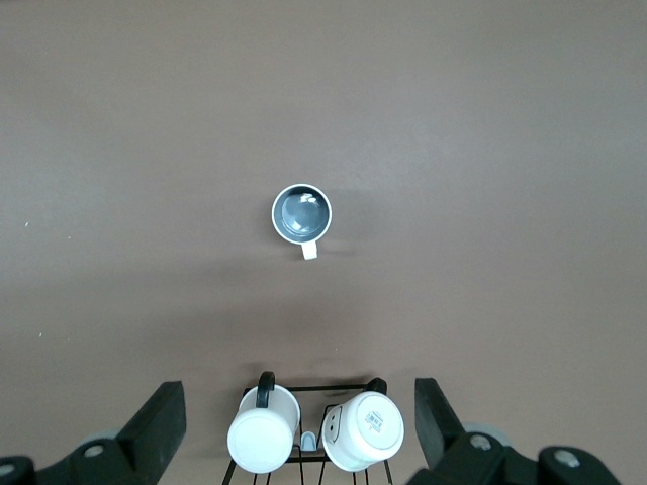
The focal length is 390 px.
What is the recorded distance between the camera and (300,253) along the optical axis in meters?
0.639

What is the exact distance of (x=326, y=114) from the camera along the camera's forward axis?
61.5cm

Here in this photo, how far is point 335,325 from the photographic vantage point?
652 millimetres

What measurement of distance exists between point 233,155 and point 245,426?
40.0 centimetres

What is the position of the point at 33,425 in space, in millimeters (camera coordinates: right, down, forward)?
(-505, 314, 670)

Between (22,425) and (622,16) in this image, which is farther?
(22,425)

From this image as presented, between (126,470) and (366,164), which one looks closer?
(126,470)

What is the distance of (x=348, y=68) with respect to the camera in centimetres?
60.8

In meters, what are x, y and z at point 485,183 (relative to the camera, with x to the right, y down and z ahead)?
(0.257, -0.098, 0.627)

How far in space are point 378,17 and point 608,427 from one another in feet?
2.575

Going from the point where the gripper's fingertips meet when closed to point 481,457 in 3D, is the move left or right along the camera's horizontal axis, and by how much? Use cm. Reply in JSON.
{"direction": "right", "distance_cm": 5.0}

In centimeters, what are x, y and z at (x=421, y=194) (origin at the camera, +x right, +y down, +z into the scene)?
(15.2, -8.0, 62.8)

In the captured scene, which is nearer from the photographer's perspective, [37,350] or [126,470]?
[126,470]

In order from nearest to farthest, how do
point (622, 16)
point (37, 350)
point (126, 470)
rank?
point (126, 470) < point (622, 16) < point (37, 350)

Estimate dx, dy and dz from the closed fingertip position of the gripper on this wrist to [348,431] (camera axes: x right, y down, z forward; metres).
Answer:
(0.040, 0.188, 0.350)

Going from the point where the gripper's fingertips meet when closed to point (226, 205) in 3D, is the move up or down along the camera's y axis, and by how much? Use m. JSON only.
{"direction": "up", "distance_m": 0.122}

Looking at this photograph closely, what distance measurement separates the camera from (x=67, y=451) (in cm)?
67.4

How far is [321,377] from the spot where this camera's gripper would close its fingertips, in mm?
524

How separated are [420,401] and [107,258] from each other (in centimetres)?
63.7

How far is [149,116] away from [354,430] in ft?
1.830

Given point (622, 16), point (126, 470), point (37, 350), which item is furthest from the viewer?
point (37, 350)

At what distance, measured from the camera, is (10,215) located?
2.070 ft

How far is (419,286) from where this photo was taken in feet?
2.114

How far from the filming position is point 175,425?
0.462 ft

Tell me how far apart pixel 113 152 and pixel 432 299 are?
56.9 cm

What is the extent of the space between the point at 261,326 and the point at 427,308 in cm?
27.7

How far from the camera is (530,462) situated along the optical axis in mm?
103
